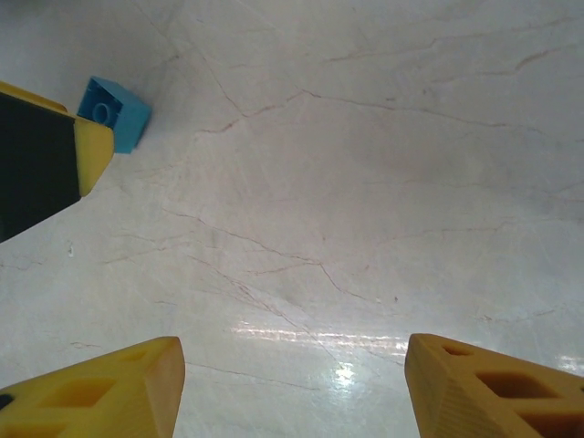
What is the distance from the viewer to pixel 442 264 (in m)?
0.160

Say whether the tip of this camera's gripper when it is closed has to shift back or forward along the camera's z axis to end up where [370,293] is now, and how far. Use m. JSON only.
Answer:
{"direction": "forward", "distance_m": 0.081}

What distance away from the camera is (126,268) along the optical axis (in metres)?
0.239

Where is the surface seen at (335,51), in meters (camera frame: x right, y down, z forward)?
(0.023, -0.080, 0.169)

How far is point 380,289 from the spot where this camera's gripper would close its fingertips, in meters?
0.090

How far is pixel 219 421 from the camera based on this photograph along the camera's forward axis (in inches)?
8.68

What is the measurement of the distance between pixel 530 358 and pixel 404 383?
0.181ft

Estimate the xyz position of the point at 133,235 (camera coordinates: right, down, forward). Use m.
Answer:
(-0.100, 0.010, 0.233)

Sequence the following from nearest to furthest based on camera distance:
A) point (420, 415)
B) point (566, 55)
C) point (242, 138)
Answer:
point (420, 415) < point (566, 55) < point (242, 138)

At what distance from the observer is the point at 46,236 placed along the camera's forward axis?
0.883ft

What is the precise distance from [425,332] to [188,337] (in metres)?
0.140

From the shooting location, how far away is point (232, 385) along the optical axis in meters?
0.214

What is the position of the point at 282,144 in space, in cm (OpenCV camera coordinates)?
(-0.3, -3.9, 18.5)

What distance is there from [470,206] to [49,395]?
0.155 m

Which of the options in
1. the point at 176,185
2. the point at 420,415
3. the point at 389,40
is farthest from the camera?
the point at 176,185

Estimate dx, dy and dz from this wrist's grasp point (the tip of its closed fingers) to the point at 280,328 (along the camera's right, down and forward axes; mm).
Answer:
(-5, 24, 103)

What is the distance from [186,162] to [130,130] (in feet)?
0.126

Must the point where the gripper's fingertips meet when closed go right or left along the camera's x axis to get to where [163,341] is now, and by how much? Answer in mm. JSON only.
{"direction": "left", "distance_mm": 31}

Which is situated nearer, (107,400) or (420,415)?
(107,400)

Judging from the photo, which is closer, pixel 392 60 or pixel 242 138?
pixel 392 60

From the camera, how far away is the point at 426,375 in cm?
8.0

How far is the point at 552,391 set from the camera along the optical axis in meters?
0.063

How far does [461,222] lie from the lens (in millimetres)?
155

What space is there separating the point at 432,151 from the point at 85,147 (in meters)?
0.151

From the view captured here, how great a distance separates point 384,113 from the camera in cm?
16.3

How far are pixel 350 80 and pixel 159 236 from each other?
14.5 centimetres

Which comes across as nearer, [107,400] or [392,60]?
[107,400]
